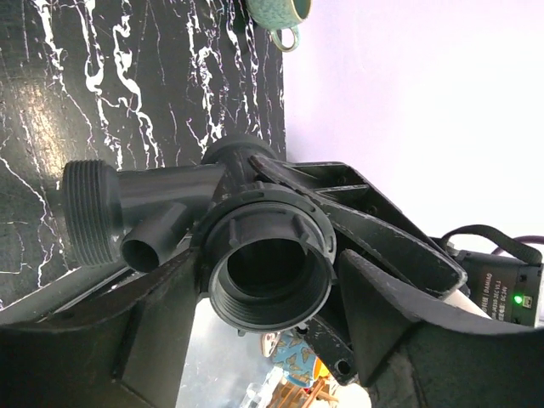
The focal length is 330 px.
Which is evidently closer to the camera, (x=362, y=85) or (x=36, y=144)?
(x=36, y=144)

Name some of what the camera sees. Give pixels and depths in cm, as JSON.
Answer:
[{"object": "black module", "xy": [497, 289], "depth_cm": 21.9}]

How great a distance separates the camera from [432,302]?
0.083 metres

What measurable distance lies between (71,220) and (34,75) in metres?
0.208

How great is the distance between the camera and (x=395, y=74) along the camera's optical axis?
64.2cm

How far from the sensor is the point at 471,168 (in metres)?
0.642

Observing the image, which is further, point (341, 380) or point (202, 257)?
point (341, 380)

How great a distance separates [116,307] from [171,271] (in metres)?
0.031

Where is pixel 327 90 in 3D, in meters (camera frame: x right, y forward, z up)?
(0.117, 0.710, 0.251)

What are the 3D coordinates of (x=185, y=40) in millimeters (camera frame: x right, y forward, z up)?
(-114, 431, 218)

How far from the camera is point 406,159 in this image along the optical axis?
0.691 metres

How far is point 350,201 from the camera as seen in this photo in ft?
0.666

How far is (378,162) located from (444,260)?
58.6cm

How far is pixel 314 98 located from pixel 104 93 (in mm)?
486

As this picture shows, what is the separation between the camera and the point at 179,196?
0.571 ft

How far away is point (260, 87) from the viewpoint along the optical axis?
0.617m

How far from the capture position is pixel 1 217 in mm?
274

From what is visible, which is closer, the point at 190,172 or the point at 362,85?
the point at 190,172
